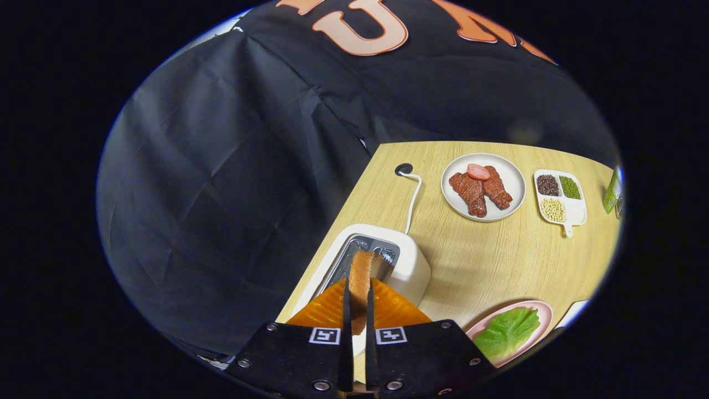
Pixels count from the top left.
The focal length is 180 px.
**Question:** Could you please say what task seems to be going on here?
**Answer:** The gripper seems to be putting bread into a toaster or taking it out.

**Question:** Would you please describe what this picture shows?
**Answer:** A gripper holds a piece of bread at a white toaster on a light wooden table, with a plate of brown meat-like food, a divided white dish and a pink plate of green leaves nearby, and dark fabric behind.

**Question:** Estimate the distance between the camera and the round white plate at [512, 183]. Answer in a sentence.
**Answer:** Relative to the camera, the round white plate at [512, 183] sits at a depth of 30.0 cm.

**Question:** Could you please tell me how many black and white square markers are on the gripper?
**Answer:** Two markers

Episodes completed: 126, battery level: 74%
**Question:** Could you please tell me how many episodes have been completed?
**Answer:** 126 episodes have been completed.

